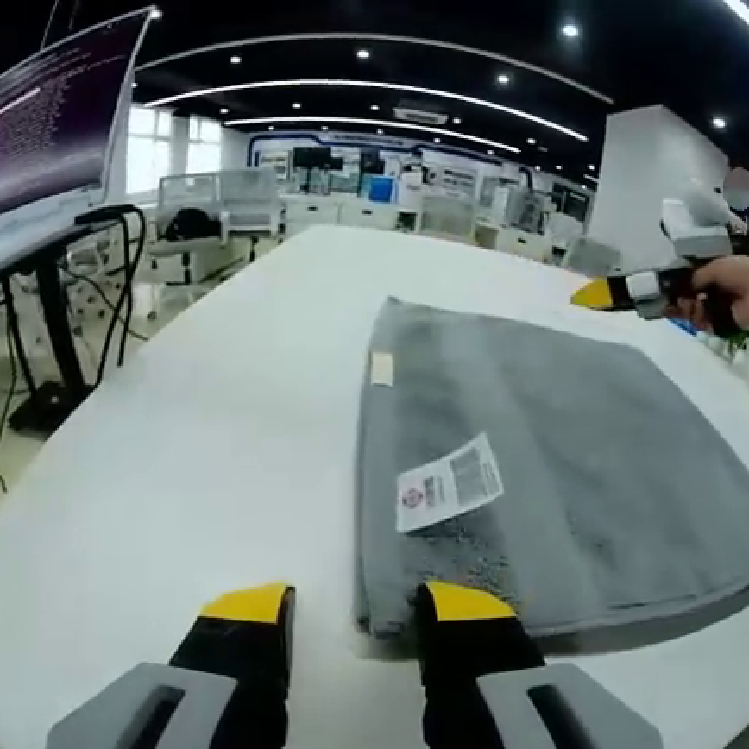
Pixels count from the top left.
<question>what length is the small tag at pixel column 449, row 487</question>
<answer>Roughly 5 centimeters</answer>
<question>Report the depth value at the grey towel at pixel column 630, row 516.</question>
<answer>Roughly 17 centimeters</answer>
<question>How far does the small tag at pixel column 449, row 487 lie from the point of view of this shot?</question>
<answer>Roughly 15 centimeters</answer>
